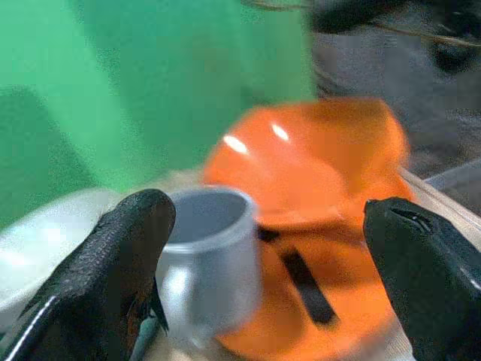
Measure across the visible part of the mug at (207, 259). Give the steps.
Actual size ~ 10.9 cm
Endpoints: (207, 188), (207, 341)
Apparent size = 341 - 188 = 153 px
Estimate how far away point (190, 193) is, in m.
0.235
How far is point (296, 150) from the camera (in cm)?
35.6
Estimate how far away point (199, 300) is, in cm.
19.4
